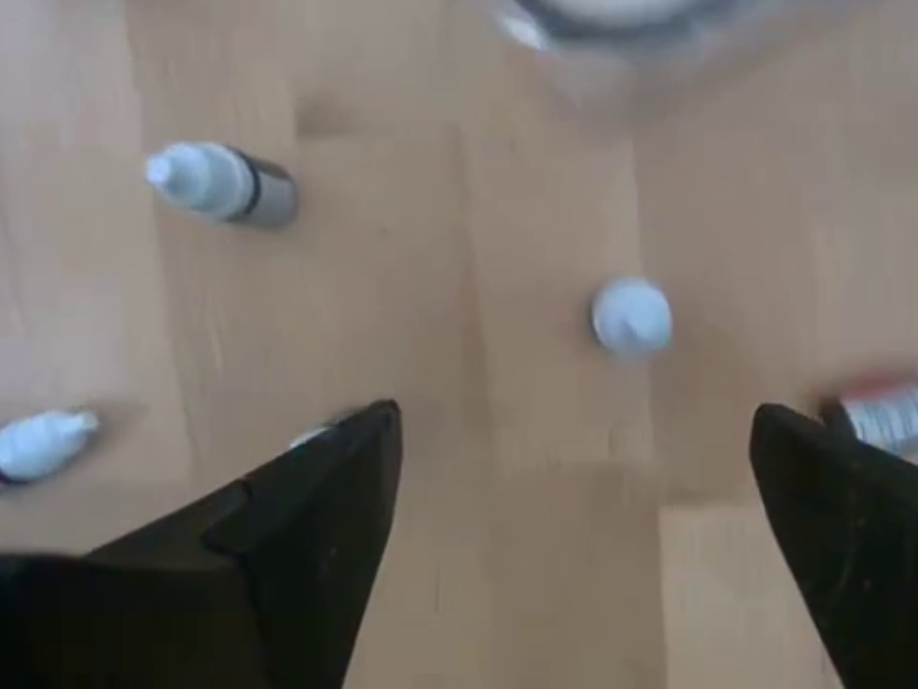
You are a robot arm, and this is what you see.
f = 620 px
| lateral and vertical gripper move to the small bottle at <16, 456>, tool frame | 16 cm left, 4 cm down |
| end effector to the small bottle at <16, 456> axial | 6 cm |
